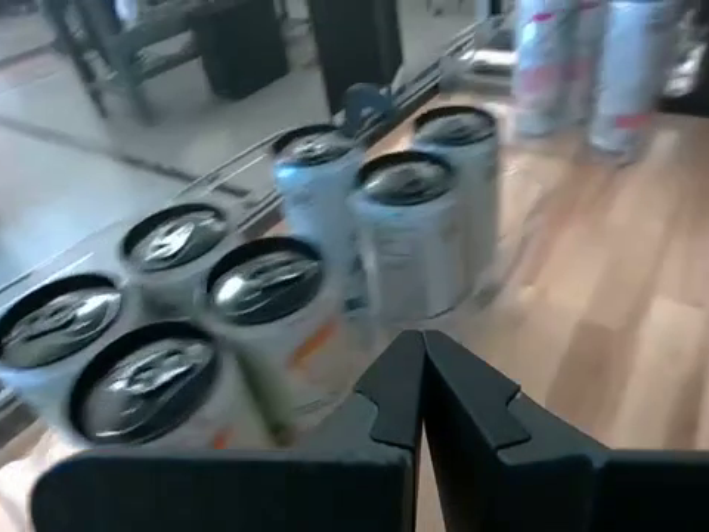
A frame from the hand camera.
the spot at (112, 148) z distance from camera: 319 cm
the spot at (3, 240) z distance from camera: 252 cm
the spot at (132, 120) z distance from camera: 352 cm
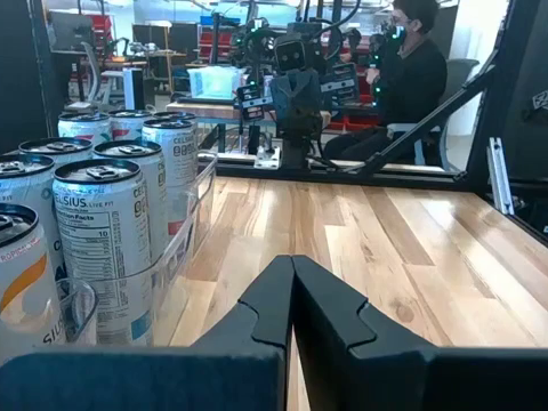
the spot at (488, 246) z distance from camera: 58 cm
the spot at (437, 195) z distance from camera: 79 cm
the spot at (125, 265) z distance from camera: 26 cm
